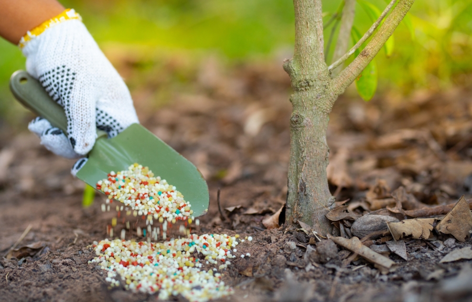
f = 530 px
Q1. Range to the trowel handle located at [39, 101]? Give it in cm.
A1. About 61.7 cm.

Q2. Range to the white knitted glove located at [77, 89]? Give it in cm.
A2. About 59.8 cm.

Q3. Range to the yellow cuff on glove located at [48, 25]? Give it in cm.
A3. About 60.4 cm.

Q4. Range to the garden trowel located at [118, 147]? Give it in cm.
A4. About 62.7 cm.

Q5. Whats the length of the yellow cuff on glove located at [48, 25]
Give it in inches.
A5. About 3.0 in.

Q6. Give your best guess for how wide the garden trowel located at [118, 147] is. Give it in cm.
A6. About 8.6 cm.

